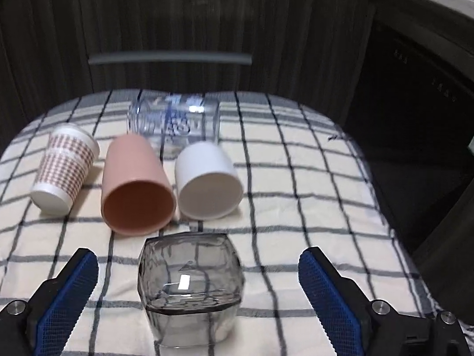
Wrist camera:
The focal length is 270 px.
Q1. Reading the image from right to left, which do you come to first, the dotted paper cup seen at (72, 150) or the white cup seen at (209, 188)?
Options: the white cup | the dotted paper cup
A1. the white cup

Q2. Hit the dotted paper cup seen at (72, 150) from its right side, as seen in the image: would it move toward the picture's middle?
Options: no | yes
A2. no

